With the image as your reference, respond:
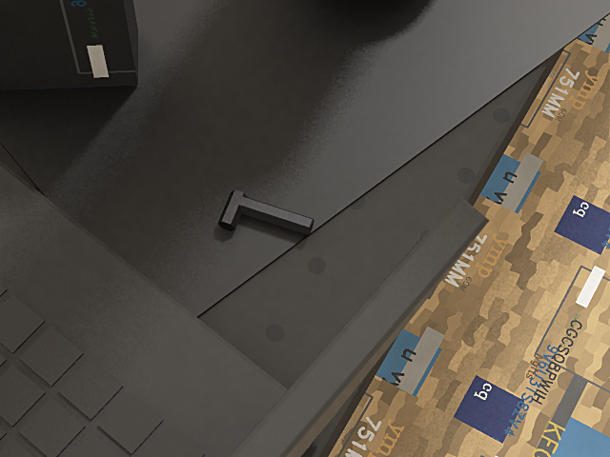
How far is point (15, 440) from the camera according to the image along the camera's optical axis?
45.9cm

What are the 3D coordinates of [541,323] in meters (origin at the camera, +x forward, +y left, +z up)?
(1.276, -0.225, -0.090)

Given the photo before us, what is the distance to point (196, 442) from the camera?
1.508ft

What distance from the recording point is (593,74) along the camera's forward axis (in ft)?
4.59

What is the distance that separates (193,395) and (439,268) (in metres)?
0.21

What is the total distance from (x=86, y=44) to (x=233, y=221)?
0.09 m

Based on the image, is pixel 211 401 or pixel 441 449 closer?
pixel 211 401

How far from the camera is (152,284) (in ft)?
1.59

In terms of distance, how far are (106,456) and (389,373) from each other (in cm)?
81.0

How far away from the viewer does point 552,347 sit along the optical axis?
1265mm

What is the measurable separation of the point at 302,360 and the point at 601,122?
952 millimetres

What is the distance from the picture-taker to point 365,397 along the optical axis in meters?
1.24

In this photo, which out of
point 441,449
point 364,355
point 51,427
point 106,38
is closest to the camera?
point 364,355

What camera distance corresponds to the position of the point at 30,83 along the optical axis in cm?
52.8

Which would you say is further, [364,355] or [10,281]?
[10,281]

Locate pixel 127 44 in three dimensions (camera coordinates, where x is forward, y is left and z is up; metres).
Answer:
(0.507, 0.067, 0.070)

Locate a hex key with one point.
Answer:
[261, 212]

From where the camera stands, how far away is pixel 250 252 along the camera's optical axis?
0.50m
